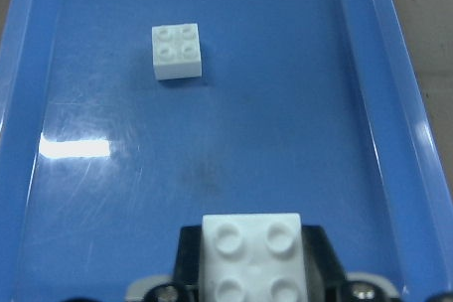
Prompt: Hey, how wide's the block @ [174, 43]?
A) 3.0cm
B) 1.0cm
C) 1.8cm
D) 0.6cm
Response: A)

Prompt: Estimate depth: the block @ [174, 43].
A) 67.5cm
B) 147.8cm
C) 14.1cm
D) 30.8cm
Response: D)

